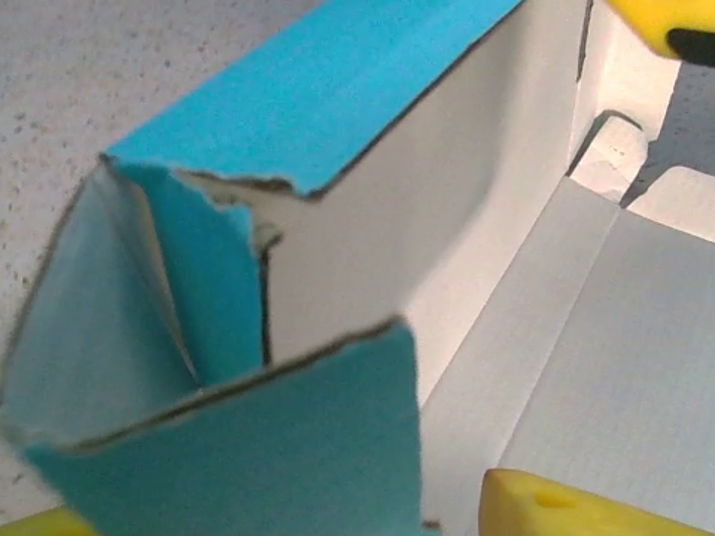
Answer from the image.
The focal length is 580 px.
Quick one: depth of the spot at pixel x=529, y=518 in centimetres? Format: JSON

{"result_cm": 7.1}

how far away is the spot at pixel x=639, y=240 from the camera in this shot
Answer in centimetres. Format: JSON

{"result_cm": 24.0}

How much distance separates the camera from the spot at pixel x=449, y=442 in centimetres? Format: JSON

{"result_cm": 17.6}

Depth reading at the spot at pixel x=511, y=436 in centimetres? Format: JSON

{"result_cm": 18.1}

From the spot at pixel x=511, y=436, how far is the spot at pixel x=14, y=188 in centimetres? Format: JSON

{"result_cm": 20.4}

